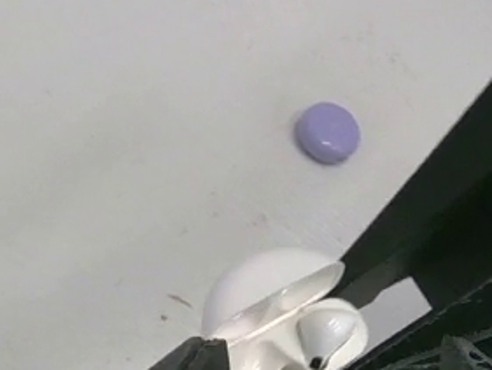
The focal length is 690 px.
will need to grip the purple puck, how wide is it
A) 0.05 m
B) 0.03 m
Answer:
A) 0.05 m
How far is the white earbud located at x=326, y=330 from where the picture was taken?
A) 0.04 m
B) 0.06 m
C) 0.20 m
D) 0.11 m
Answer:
C) 0.20 m
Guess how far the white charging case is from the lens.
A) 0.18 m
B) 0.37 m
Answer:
A) 0.18 m
